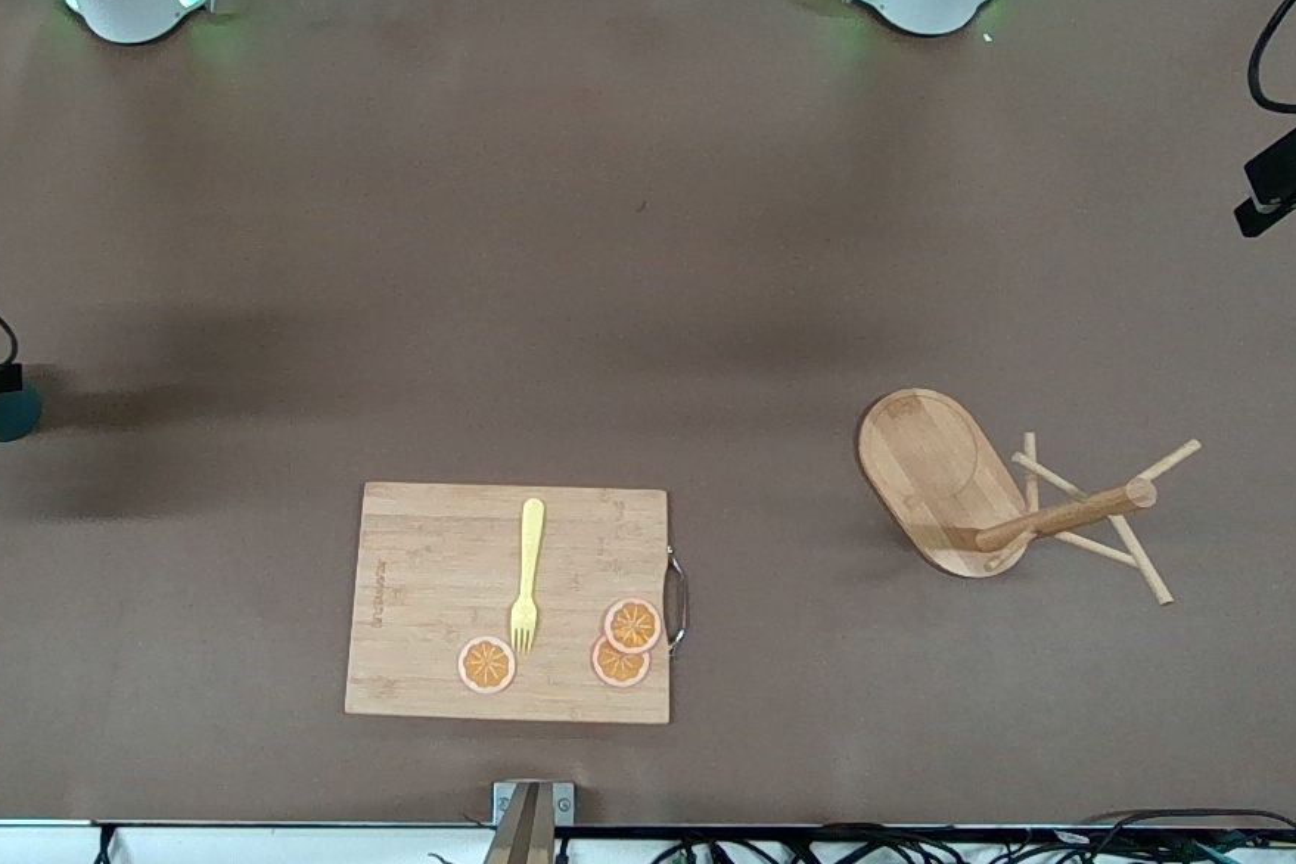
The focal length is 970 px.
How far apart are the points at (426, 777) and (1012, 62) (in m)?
1.116
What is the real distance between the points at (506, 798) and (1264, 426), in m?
0.925
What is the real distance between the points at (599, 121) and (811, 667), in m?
0.686
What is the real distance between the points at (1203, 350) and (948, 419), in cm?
31.9
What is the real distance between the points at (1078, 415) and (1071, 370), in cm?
5.3
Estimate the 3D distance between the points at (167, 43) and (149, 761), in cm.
87.8
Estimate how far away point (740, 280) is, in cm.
115.9
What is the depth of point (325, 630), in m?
1.027
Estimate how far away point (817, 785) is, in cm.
96.1
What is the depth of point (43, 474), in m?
1.091
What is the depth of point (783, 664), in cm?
100.3
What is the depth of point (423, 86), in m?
1.261
